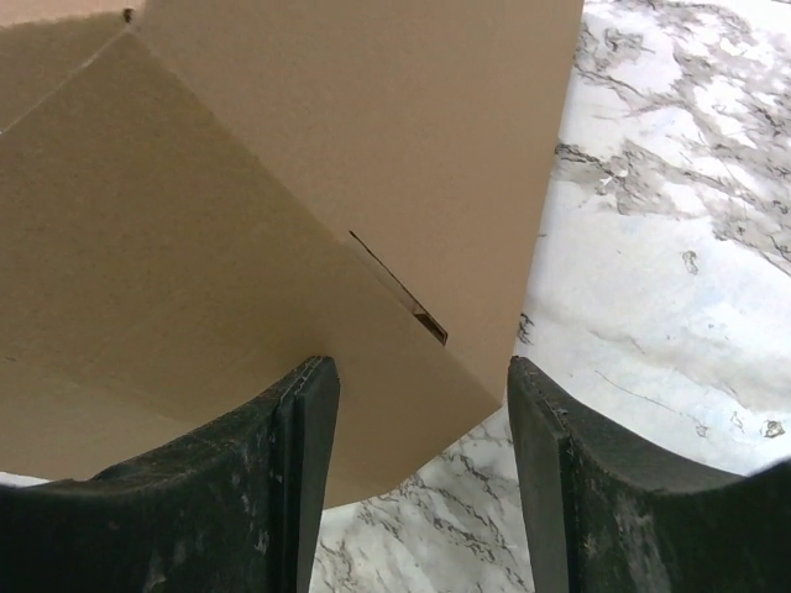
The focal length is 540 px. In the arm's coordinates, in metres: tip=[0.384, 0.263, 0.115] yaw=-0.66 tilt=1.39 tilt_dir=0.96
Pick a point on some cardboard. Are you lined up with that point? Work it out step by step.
Cardboard: pixel (249, 200)
Where the gripper would land if lowered vertically: (476, 436)
Error right in the image ≈ -0.018 m
Error up in the image ≈ 0.015 m
Image right, in the arm's axes = (cos(yaw), sin(yaw)) = (cos(-0.66), sin(-0.66)) = (0.790, -0.613)
Image up, in the arm's axes = (-sin(yaw), cos(yaw)) = (0.613, 0.790)
Move = error right × image right + error up × image up = -0.018 × (0.790, -0.613) + 0.015 × (0.613, 0.790) = (-0.005, 0.023) m
Goal = tip + move = (0.384, 0.263) + (-0.005, 0.023) = (0.379, 0.286) m
Distance to move = √((-0.005)² + 0.023²) = 0.024 m
Lined up (within 0.02 m)? 0.024 ≥ 0.02, so no
